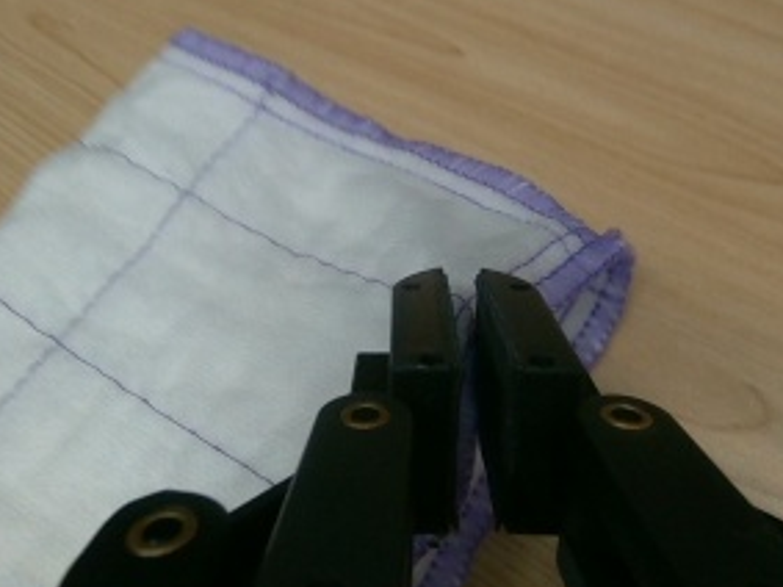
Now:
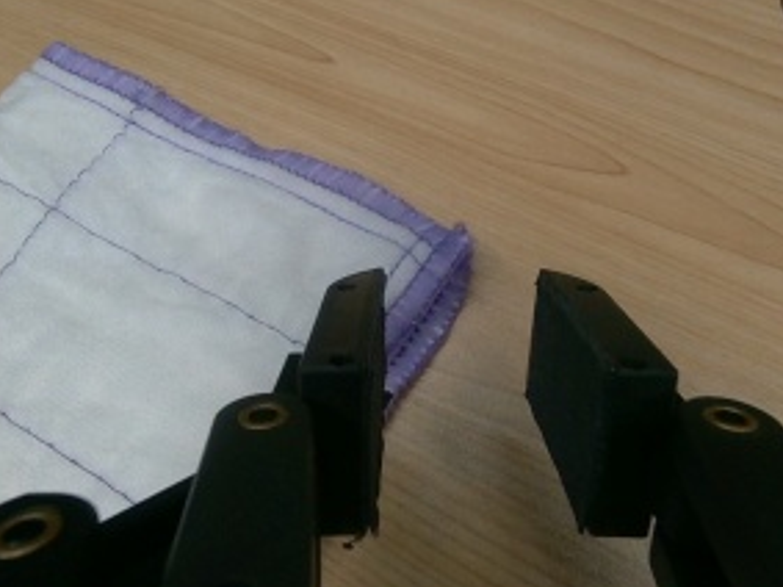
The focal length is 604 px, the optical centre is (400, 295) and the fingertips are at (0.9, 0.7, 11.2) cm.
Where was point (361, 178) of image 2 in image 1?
[507, 172]
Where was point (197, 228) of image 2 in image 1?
[334, 214]
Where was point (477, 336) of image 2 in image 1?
[636, 355]
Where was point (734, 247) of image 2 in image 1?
out of view
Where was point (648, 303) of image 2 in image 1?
out of view
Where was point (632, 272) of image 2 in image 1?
out of view
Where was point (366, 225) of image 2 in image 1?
[513, 214]
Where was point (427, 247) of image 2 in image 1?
[578, 241]
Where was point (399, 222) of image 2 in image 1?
[548, 216]
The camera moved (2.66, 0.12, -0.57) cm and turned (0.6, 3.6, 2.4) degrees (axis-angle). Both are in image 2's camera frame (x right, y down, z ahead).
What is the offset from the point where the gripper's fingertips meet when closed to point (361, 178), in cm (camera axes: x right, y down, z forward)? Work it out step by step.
Same point in image 1: (507, 172)
Lens distortion: small
Without the rotation = (507, 172) rotated by (-0.6, -3.6, -2.4) degrees = (463, 176)
Parallax in x = 463 − 361 = 102 px
Pixels from centre = 463 − 400 = 63 px
Depth = (focal length × move right − pixels from centre × move ahead) / parallax = (604 × 2.66 − 63 × (-0.57)) / 102 = (1606.64 − (-35.91)) / 102 = 1642.55 / 102 = 16.1 cm
Right of the camera = (x − centre x) × depth / focal length = (361 − 400) × 16.1 / 604 = -1.0 cm
Down from the camera = (y − centre y) × depth / focal length = (178 − 295) × 16.1 / 604 = -3.1 cm
Offset = (right, down, depth) − fingertips = (-1.0, -3.1, 16.1) − (0.9, 0.7, 11.2) = (-1.9, -3.8, 4.9) cm
Between the fingers? no
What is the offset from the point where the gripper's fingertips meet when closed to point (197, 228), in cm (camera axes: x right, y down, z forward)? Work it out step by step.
Same point in image 1: (334, 214)
Lens distortion: small
Without the rotation = (334, 214) rotated by (-0.6, -3.6, -2.4) degrees = (292, 223)
Parallax in x = 292 − 197 = 95 px
Pixels from centre = 292 − 400 = -108 px
Depth = (focal length × move right − pixels from centre × move ahead) / parallax = (604 × 2.66 − (-108) × (-0.57)) / 95 = (1606.64 − 61.56) / 95 = 1545.08 / 95 = 16.3 cm
Right of the camera = (x − centre x) × depth / focal length = (197 − 400) × 16.3 / 604 = -5.5 cm
Down from the camera = (y − centre y) × depth / focal length = (228 − 295) × 16.3 / 604 = -1.8 cm
Offset = (right, down, depth) − fingertips = (-5.5, -1.8, 16.3) − (0.9, 0.7, 11.2) = (-6.4, -2.5, 5.1) cm
Between the fingers? no
